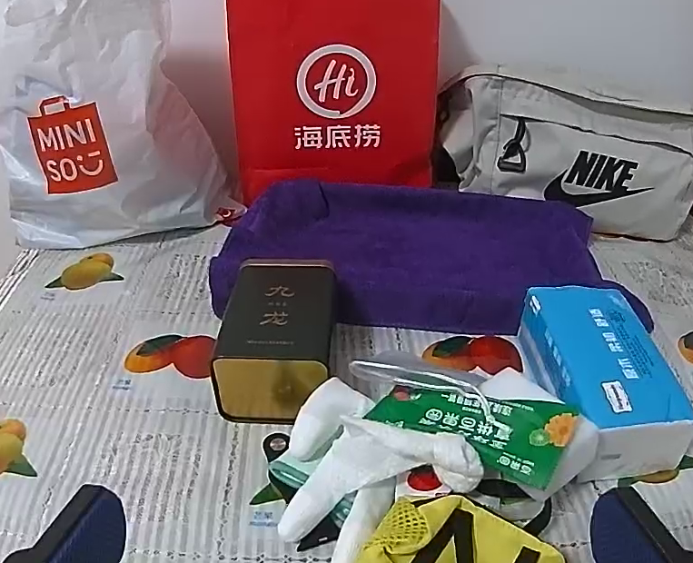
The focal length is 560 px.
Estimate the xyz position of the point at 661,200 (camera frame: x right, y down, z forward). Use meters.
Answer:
(0.388, -0.108, 0.610)

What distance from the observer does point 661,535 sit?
80 millimetres

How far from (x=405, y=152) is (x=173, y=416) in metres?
0.40

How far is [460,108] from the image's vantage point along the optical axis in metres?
0.65

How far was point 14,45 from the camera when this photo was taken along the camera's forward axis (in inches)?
16.99

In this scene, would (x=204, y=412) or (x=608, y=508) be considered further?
(x=204, y=412)

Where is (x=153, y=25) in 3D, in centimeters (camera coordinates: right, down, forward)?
(-18.5, -24.8, 47.4)

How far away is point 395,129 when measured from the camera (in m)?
0.62

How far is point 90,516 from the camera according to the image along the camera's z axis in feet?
0.29

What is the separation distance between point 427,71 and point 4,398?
528 mm

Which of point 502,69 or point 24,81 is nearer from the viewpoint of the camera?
point 24,81

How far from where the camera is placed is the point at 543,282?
53.1 centimetres

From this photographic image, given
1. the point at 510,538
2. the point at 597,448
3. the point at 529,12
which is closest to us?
the point at 510,538

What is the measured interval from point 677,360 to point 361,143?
40.5 cm

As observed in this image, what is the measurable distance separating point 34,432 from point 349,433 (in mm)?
245

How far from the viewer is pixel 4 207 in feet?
2.37

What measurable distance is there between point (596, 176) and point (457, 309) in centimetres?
28.4

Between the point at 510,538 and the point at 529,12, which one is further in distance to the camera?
the point at 529,12

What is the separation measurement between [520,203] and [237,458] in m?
0.43

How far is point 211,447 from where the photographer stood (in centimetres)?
36.6

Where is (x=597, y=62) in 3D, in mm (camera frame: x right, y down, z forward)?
(356, -324, 704)

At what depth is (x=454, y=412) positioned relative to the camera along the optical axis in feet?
1.05

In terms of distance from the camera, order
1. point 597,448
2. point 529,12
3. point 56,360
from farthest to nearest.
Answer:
point 529,12 → point 56,360 → point 597,448
